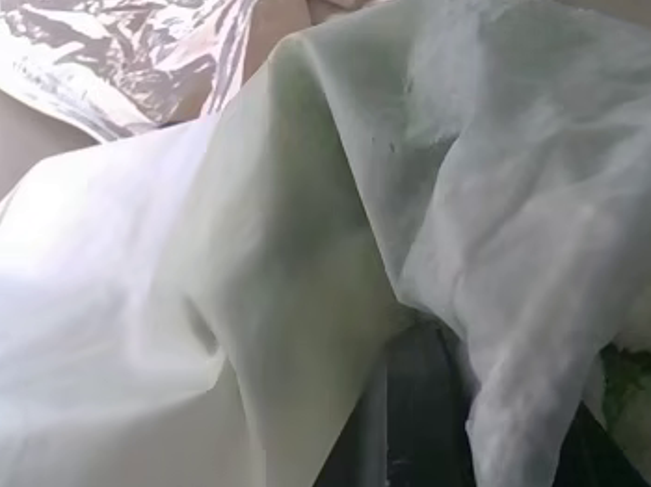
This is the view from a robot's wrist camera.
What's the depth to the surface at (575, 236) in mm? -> ~65 millimeters
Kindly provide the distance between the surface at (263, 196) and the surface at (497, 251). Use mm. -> ~43 millimeters
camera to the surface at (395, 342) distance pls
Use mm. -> ~82 millimeters
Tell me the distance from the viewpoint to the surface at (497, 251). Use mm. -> ~72 millimeters
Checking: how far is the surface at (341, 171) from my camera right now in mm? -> ~106 millimeters
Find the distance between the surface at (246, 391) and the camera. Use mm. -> ~98 millimeters
